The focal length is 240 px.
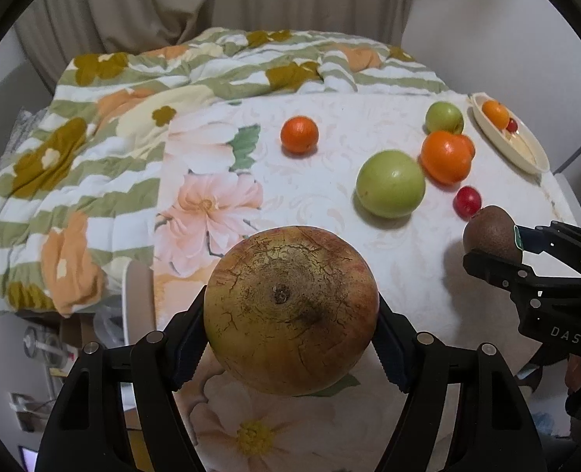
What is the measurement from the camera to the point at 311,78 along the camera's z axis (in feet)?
1.808

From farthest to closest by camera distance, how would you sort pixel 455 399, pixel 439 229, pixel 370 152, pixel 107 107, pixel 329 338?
pixel 107 107 > pixel 370 152 > pixel 439 229 > pixel 455 399 > pixel 329 338

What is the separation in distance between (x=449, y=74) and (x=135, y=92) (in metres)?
1.334

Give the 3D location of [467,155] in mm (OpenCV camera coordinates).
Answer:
(176, -78, 179)

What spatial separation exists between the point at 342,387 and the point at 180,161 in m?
0.235

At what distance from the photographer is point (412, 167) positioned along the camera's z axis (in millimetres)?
155

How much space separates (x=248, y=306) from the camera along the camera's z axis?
74mm

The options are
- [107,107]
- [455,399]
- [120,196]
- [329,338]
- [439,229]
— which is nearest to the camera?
[329,338]

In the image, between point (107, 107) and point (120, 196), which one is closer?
point (120, 196)

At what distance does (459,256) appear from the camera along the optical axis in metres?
0.175

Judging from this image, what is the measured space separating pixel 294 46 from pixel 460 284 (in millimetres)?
1019

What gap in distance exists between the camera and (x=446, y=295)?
15.9 centimetres

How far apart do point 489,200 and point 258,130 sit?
0.917 ft

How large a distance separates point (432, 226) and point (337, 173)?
0.327 feet

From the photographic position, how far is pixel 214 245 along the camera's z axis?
171 mm

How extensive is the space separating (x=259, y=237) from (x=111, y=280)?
446mm

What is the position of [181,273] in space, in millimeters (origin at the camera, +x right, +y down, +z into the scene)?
(-79, 28, 159)

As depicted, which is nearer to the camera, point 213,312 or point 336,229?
point 213,312

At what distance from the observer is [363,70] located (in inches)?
27.41

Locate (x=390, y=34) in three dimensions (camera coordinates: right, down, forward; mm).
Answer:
(603, -1202, 955)

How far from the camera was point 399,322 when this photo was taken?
0.270ft

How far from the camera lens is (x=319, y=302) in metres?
0.072

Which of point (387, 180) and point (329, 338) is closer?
point (329, 338)
